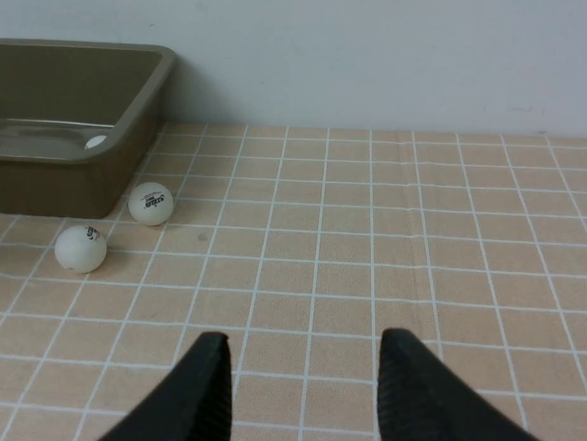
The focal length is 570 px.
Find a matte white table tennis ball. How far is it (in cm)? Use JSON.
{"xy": [151, 198], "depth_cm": 51.1}
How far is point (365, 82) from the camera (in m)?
0.627
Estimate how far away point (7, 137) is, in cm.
66.0
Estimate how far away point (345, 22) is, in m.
0.586
